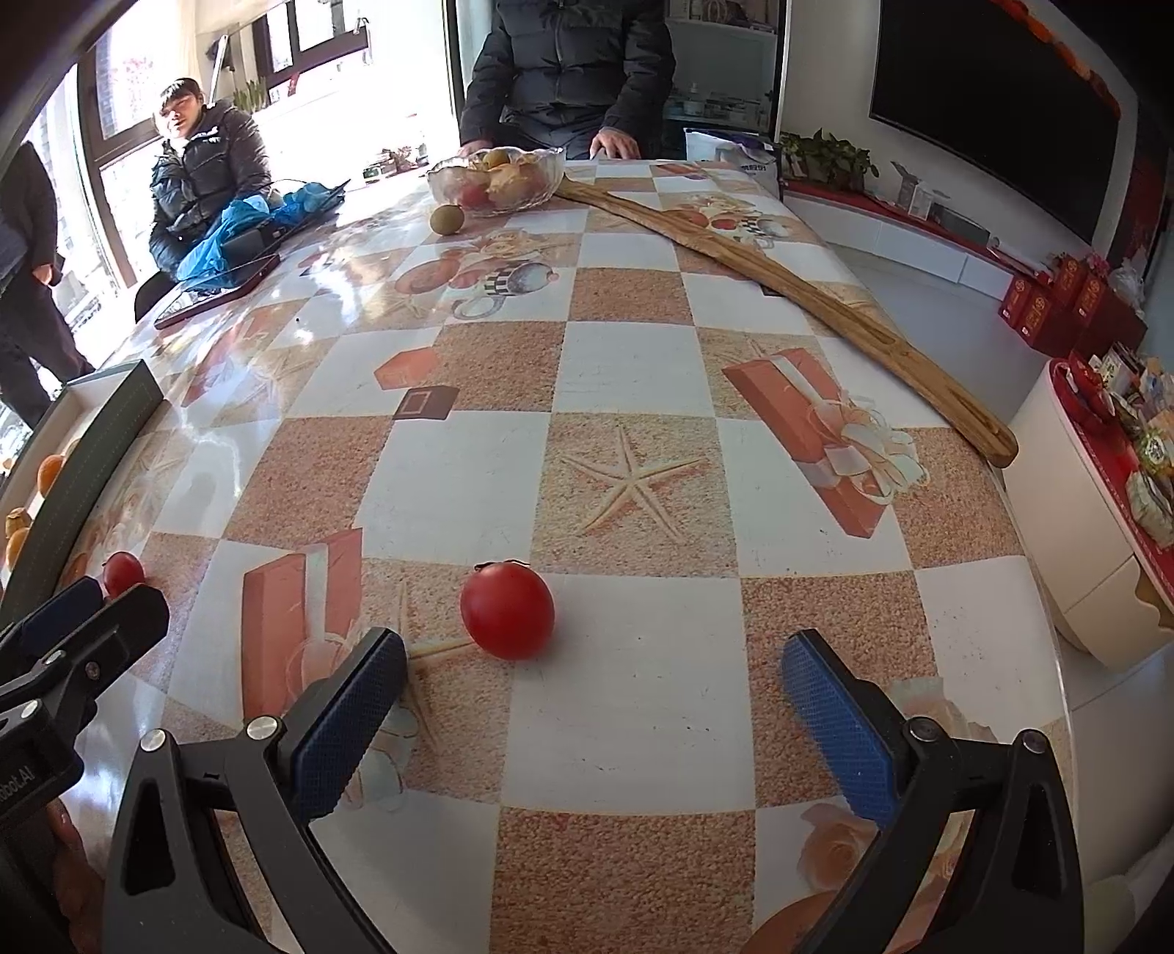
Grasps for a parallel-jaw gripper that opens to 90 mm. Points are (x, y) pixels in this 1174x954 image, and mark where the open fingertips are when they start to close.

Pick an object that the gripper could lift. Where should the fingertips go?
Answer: [[437, 656], [586, 584]]

